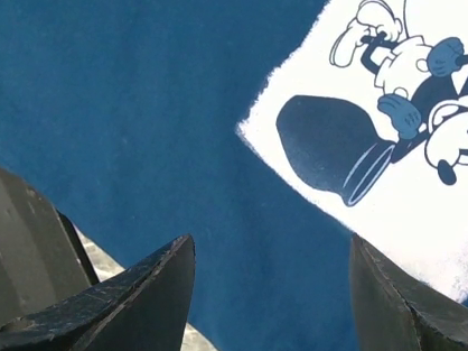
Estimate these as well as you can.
Q: How far forward is the creased t-shirt located at column 255, row 91, measured from the fingertips along where the gripper points (inches)? Round it. Leave out the unit.
A: 6
Q: Determine the left-right offset of the blue fabric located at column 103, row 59 from the fingertips. (Unit: inches) Round it.
A: 5 left
Q: After going 17 inches forward, am I still short of the blue fabric? True or false?
A: False
